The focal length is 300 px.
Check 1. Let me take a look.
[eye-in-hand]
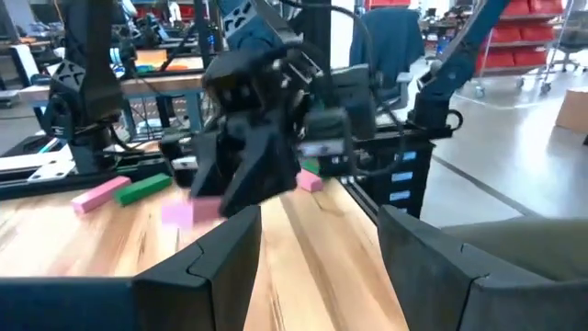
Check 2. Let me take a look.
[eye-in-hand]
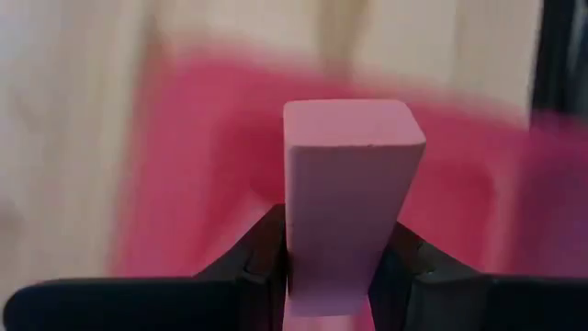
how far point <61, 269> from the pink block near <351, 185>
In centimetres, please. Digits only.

16.9

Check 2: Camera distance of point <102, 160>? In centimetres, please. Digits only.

15.4

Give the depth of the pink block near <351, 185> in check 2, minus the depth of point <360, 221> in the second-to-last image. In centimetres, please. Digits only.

-29.8

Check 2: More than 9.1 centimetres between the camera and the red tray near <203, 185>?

yes

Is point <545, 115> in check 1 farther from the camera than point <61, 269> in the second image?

yes

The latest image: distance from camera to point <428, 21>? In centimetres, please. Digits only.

16.9

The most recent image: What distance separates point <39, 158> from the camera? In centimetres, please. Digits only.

15.1

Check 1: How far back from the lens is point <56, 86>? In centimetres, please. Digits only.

38.7

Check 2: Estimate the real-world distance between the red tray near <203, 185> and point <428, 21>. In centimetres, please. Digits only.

15.6

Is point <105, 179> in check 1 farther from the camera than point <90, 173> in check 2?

yes

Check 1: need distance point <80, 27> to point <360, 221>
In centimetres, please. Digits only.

41.4

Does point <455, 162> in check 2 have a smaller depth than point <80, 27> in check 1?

yes

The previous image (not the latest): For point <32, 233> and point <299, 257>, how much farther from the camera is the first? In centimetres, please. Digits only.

4.8

